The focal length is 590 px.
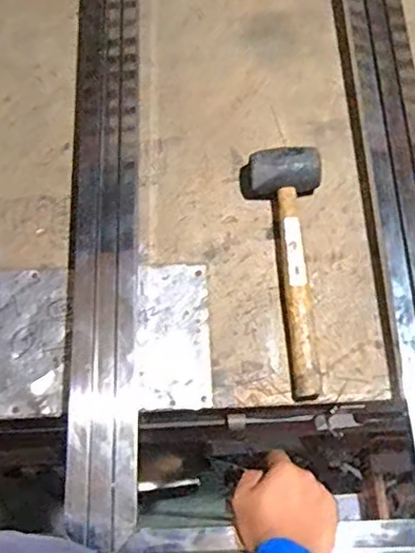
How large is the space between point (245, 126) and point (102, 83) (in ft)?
0.73

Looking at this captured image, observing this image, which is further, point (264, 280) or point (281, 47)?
point (281, 47)

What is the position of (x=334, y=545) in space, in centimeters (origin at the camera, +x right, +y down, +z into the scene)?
(13.5, 28.6, 63.4)

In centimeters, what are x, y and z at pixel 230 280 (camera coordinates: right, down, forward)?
(3.1, 0.5, 79.6)

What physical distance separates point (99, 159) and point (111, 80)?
139 mm

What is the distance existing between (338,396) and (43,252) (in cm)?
43.5

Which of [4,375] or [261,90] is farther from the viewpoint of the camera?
[261,90]

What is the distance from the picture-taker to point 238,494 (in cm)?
64.4

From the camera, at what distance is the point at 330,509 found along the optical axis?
24.96 inches

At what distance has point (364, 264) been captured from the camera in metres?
0.80

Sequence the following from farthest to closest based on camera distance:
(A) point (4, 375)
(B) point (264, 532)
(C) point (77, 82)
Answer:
(C) point (77, 82)
(A) point (4, 375)
(B) point (264, 532)

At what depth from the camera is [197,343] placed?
76.5cm

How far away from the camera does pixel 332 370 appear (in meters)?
0.75

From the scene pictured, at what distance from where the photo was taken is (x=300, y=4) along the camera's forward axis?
0.98 metres

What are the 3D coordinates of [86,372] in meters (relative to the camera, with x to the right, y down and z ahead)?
(-0.144, 0.115, 0.712)

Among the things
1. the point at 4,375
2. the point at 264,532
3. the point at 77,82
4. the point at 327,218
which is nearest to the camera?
the point at 264,532

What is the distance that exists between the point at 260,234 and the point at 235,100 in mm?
231

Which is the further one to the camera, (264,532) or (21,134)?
(21,134)

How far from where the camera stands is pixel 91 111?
2.858 ft

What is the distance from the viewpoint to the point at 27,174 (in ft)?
2.83

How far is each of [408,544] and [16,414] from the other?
473mm

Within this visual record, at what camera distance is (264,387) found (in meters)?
0.74

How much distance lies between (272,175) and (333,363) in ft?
0.86
